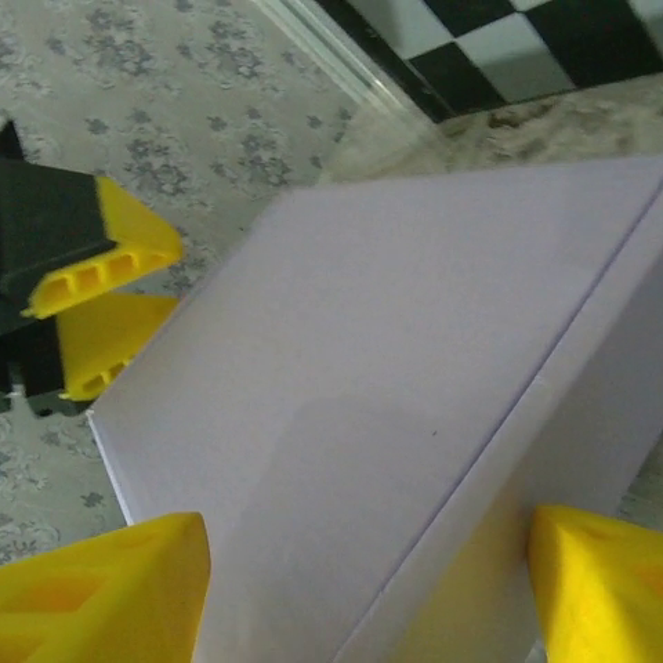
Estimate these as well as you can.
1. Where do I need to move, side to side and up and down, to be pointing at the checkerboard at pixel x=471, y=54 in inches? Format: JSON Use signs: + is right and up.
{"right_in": 1.9, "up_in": 3.2}
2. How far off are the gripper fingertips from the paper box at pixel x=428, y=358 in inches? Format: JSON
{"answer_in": 1.6}
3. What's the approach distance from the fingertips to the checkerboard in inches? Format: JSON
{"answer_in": 7.6}
